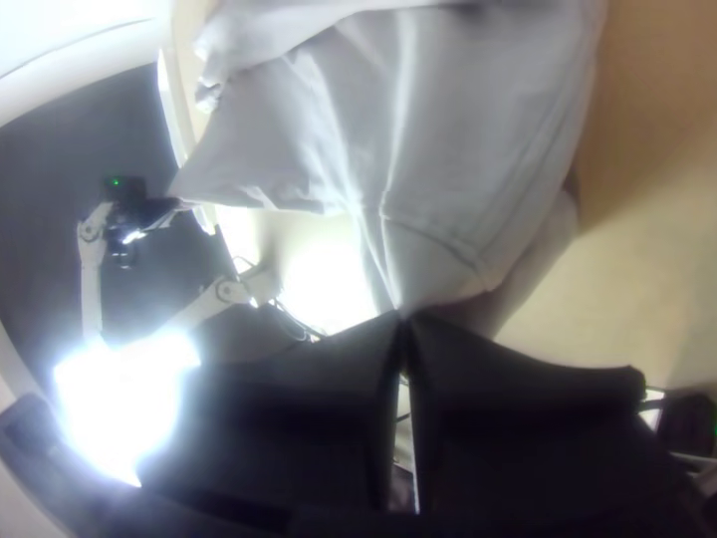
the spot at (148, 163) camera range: 1482 mm
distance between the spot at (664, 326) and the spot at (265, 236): 571 mm
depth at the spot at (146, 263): 1460 mm
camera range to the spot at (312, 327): 615 mm
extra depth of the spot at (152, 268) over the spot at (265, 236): 894 mm
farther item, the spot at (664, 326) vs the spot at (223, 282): the spot at (223, 282)
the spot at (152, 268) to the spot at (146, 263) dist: 40 mm
